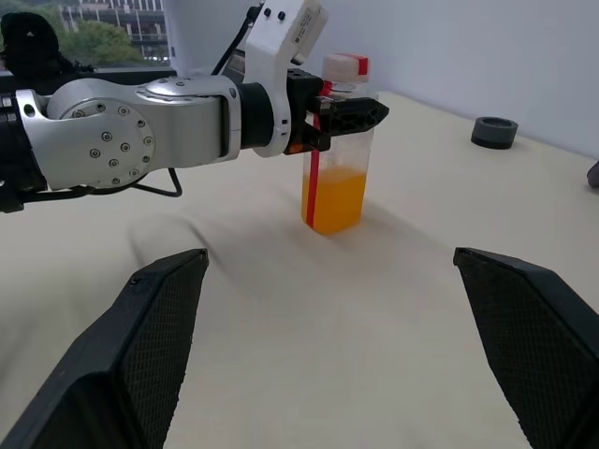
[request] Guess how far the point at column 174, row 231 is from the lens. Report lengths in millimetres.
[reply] 351 mm
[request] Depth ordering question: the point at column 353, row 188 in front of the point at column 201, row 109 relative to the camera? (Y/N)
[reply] N
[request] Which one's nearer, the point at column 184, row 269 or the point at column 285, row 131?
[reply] the point at column 184, row 269
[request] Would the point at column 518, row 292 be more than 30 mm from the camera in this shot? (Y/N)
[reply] Y
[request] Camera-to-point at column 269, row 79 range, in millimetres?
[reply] 263 mm
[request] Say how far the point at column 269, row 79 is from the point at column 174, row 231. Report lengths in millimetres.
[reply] 171 mm
